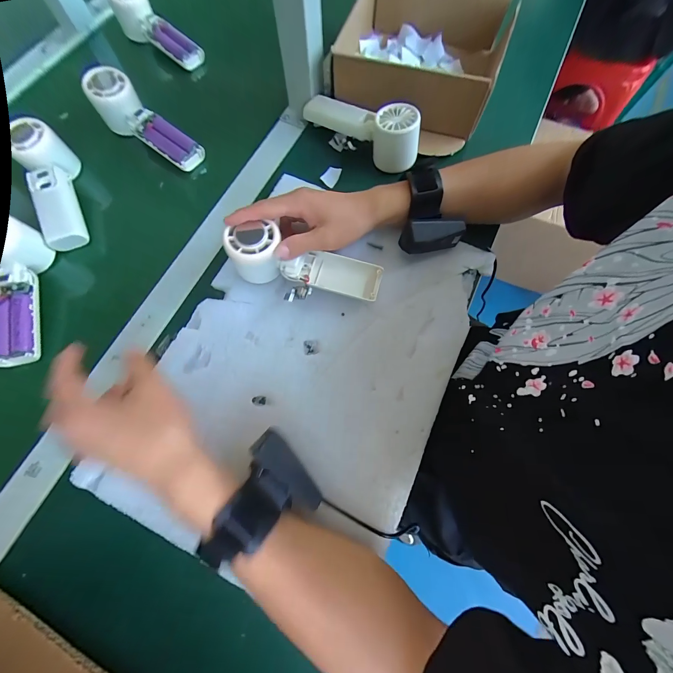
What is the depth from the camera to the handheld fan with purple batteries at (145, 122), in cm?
40.6
